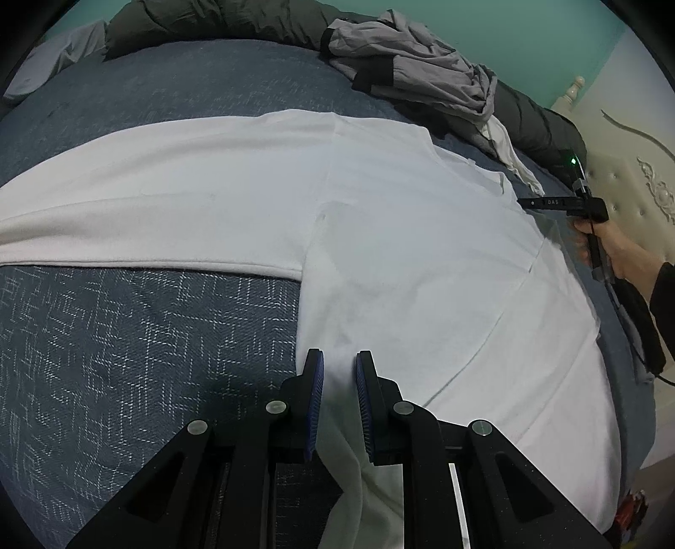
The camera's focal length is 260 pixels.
Relative to the camera, pixel [255, 191] sits at a depth of 151mm.
Of pixel [328, 276] and pixel [304, 422], nearest the camera position is pixel [304, 422].
From where the picture was taken, pixel [236, 246] is about 129mm away.
Depth comparison of pixel [327, 166] and pixel [175, 352]: the farther is pixel [327, 166].
The z-distance from the camera to pixel [410, 238] is 179mm.
A straight line from pixel [410, 238] to pixel [255, 191] would be 111mm long.
